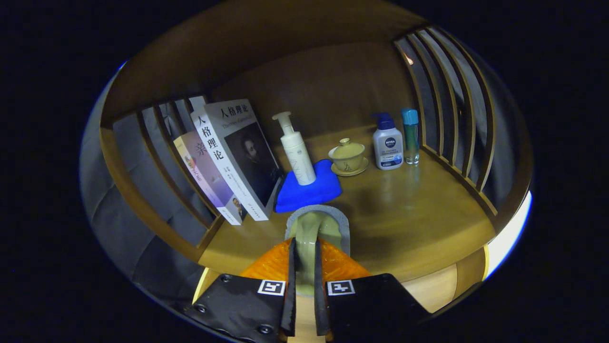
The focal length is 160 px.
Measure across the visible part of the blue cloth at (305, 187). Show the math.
True size ≈ 13.0 cm
Edge pixels: (277, 198), (337, 176)
Size in pixels = √((337 - 277)² + (198 - 176)²) = 64 px
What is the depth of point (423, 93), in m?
0.221
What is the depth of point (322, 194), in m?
0.286
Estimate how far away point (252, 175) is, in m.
0.275
